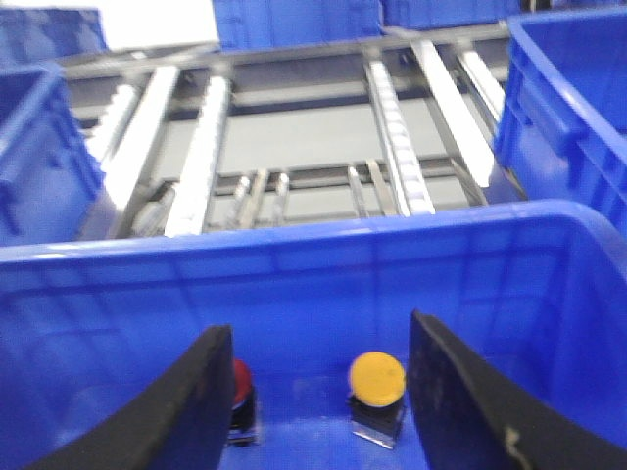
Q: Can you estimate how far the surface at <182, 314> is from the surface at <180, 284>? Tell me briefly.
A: A string stretched from the surface at <180, 284> to the surface at <182, 314> would measure 0.034 m.
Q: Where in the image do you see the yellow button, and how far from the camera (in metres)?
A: <377, 380>, 0.334 m
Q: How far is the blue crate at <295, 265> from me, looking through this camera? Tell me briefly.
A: From the viewpoint of this photo, the blue crate at <295, 265> is 0.338 m away.
